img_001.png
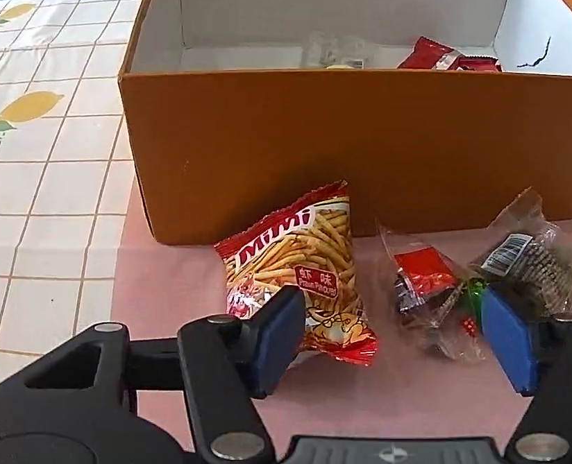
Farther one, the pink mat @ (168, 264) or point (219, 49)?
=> point (219, 49)
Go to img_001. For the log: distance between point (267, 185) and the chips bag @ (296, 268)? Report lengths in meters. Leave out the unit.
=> 0.057
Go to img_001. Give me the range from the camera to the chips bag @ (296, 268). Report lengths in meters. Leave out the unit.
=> 0.223
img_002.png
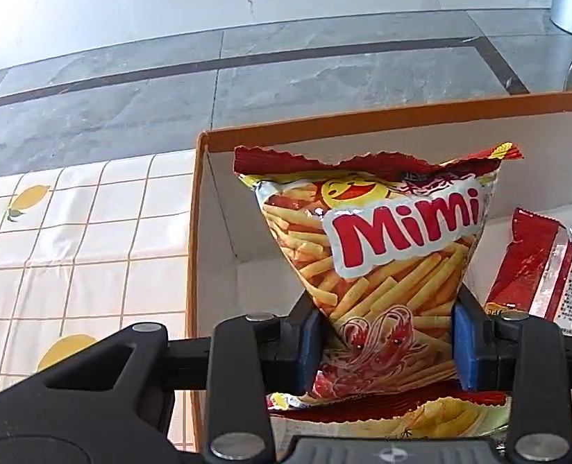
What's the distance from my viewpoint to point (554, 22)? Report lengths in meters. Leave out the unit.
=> 1.409
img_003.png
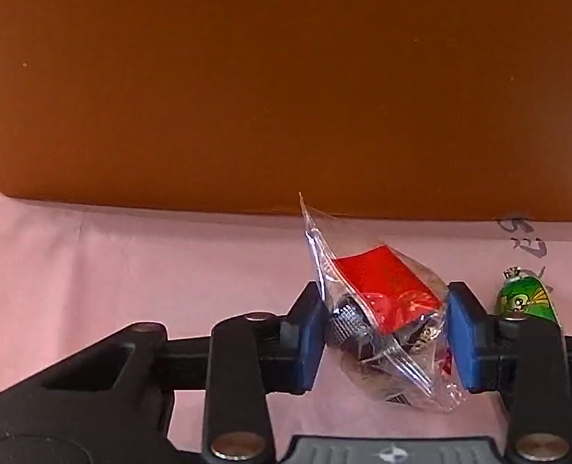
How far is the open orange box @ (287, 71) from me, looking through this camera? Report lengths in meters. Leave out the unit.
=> 0.141
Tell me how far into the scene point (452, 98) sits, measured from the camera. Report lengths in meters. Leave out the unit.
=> 0.154
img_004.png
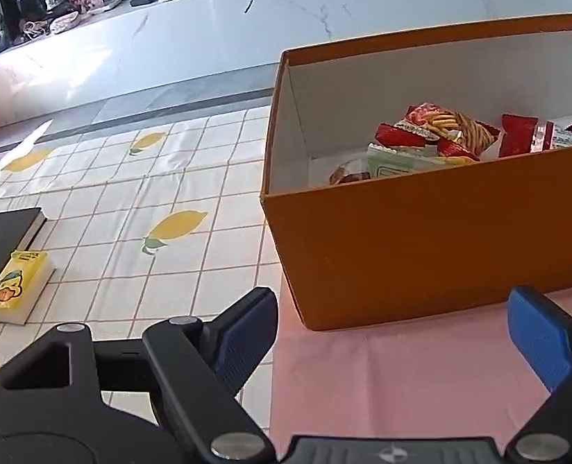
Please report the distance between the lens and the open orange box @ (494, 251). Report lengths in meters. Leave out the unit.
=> 0.289
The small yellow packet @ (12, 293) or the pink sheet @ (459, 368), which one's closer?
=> pink sheet
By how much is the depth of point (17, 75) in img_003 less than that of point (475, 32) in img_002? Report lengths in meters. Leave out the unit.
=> 1.258
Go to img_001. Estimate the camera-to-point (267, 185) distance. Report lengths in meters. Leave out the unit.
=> 0.262
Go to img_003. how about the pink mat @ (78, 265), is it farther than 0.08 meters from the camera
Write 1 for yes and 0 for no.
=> 1
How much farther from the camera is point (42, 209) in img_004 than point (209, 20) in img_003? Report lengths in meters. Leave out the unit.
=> 0.401
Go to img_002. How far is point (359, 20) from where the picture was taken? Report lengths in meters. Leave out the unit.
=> 1.495
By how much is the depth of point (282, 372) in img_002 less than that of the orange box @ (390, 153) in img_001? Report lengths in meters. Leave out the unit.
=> 0.145
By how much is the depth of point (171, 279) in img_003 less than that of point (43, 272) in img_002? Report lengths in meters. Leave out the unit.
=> 0.208
